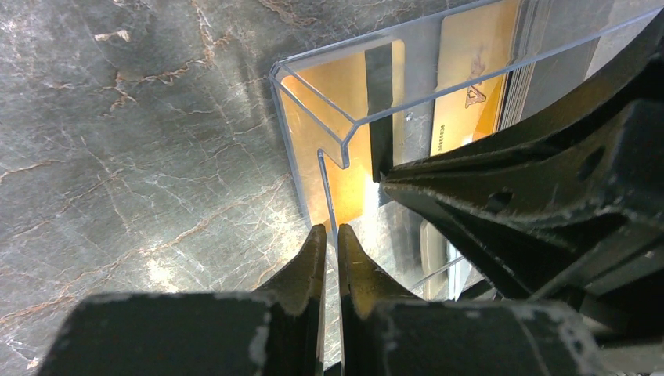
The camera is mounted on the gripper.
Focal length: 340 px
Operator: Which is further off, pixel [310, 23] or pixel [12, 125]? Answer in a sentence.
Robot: Comparing how far pixel [310, 23] and pixel [12, 125] are from the camera, the farther is pixel [310, 23].
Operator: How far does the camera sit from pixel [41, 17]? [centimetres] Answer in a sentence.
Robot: Seen from the camera, pixel [41, 17] lies at a depth of 9.3 centimeters.
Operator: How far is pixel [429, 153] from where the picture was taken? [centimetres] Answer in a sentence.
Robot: In this image, the depth of pixel [429, 153] is roughly 20.7 centimeters.
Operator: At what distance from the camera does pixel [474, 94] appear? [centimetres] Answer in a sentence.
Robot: Along the camera's viewing axis, pixel [474, 94] is 18.9 centimeters out.
